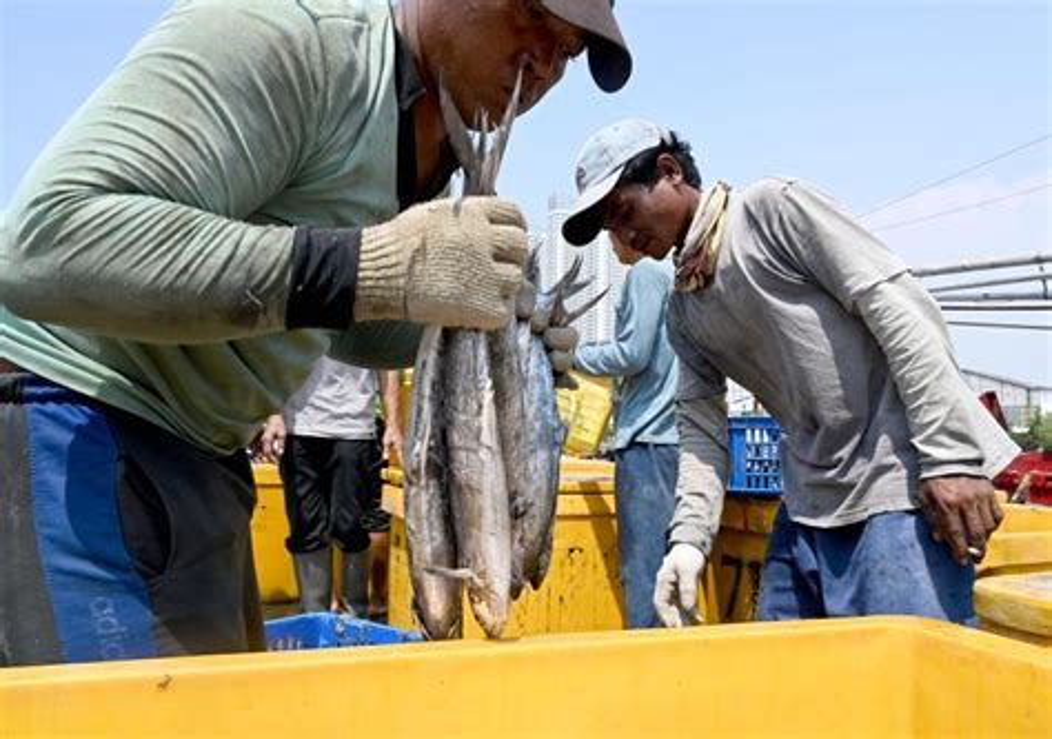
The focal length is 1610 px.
distance from the yellow plastic crate located at (567, 573) to the yellow container located at (271, 538)? Round it. Use a full sentence. -> The Euclidean distance from the yellow plastic crate located at (567, 573) to the yellow container located at (271, 538) measures 4 feet.
Which one is closer to the lens, the point at (83, 527) or the white baseball cap located at (607, 171), in this image? Use a full sentence. -> Comparing how far the point at (83, 527) and the white baseball cap located at (607, 171) are from the camera, the nearer is the point at (83, 527).
Report the depth value at the yellow plastic crate located at (567, 573). Round it. Use a full sentence. -> The distance from the camera to the yellow plastic crate located at (567, 573) is 12 feet.
Checking: how far is the yellow container located at (271, 538) from my camera right now? Round it. Use a full sentence. -> The z-distance from the camera to the yellow container located at (271, 538) is 15 feet.
